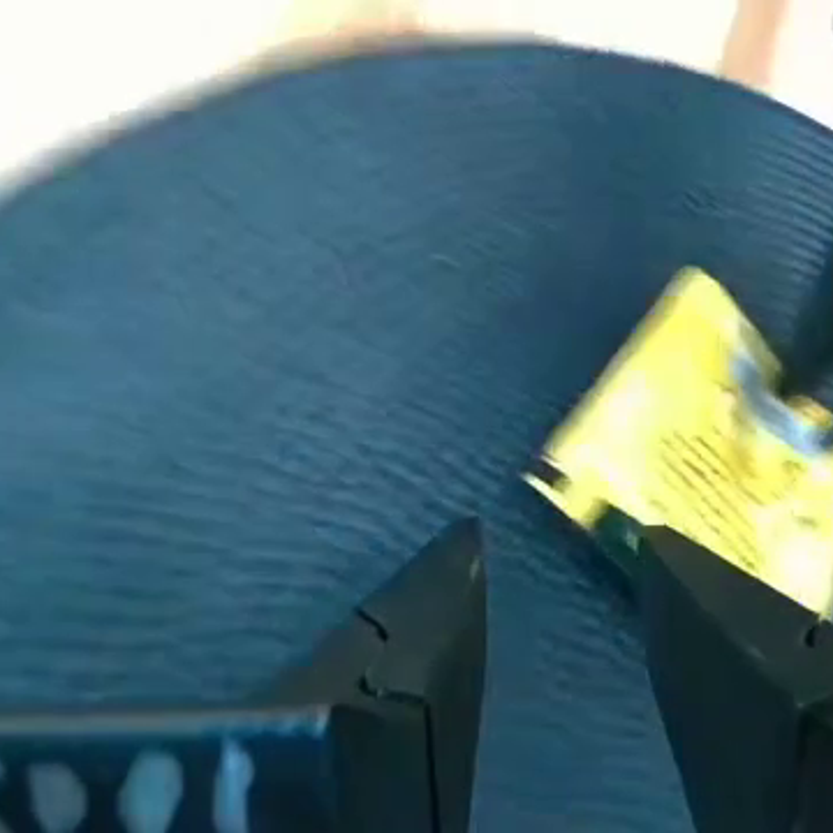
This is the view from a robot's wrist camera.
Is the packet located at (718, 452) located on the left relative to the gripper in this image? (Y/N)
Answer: N
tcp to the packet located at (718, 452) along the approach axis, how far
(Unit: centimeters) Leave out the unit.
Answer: 4.7
